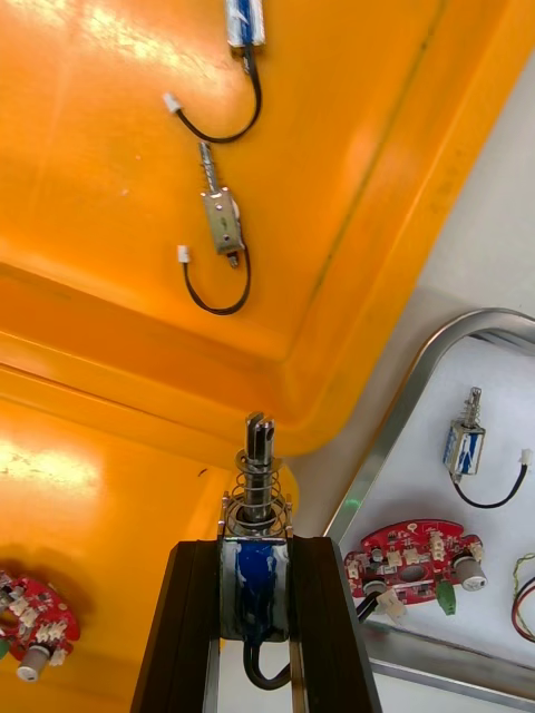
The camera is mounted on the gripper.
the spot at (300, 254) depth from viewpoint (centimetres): 23.3
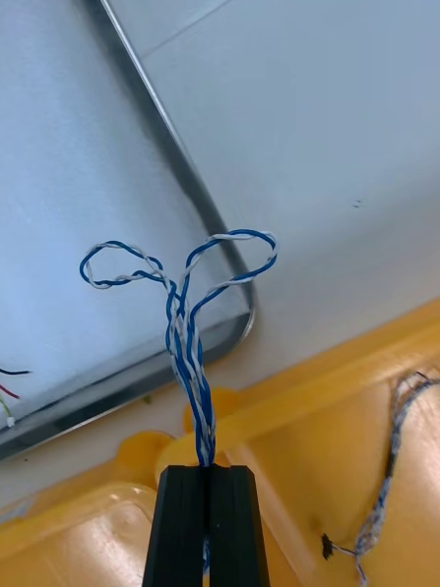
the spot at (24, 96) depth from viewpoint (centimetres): 23.3
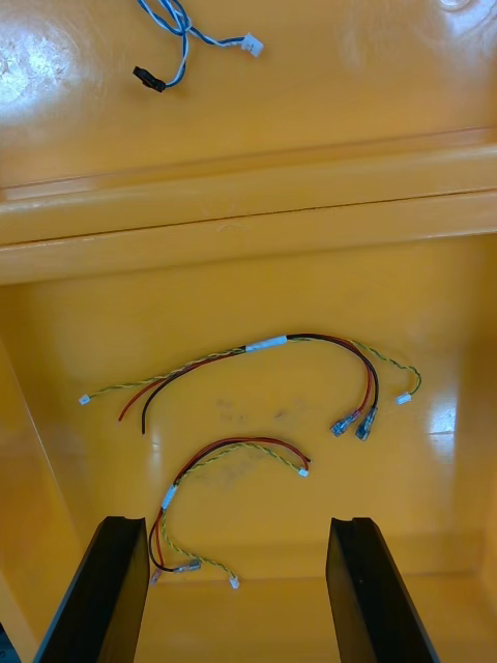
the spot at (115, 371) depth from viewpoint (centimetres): 24.6
